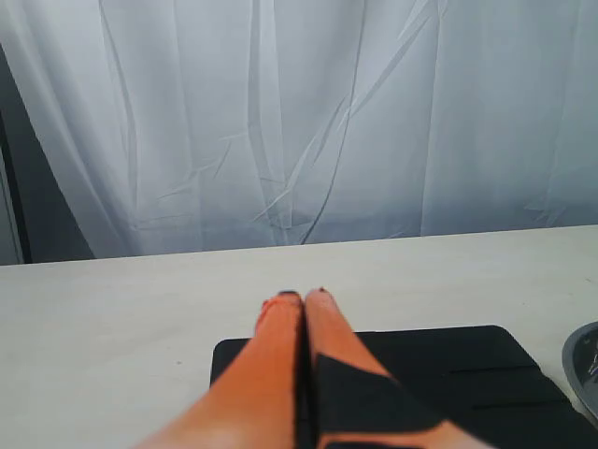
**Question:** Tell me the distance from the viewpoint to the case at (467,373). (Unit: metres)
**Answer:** ~0.389 metres.

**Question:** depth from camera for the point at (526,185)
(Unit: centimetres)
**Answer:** ~74.4 centimetres.

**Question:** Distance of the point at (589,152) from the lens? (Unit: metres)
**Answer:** ~0.723 metres.

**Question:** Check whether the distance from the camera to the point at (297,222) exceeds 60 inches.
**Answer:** No.

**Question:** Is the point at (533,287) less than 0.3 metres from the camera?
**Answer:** No.

